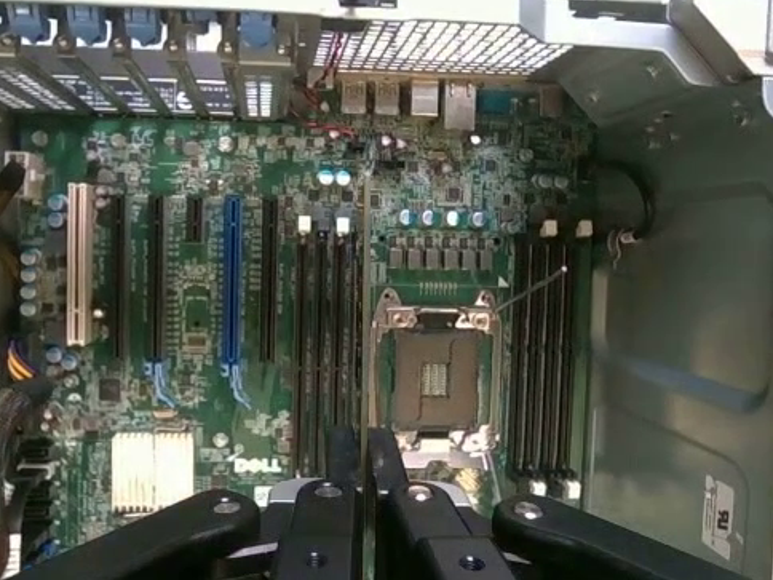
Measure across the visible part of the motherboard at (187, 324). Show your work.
True span ≈ 26.6 cm
Endpoints: (19, 334), (494, 306)
Apparent span = √((494 - 19)² + (334 - 306)²) = 476 px
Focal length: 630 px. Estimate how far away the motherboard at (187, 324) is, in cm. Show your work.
Depth = focal length × true span / apparent span = 630 × 26.6 / 476 = 35.2 cm
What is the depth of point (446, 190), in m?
0.356
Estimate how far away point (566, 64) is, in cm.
26.3
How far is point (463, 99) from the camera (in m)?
0.324
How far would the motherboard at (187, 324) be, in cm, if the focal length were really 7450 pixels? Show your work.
Depth = focal length × true span / apparent span = 7450 × 26.6 / 476 = 416.3 cm
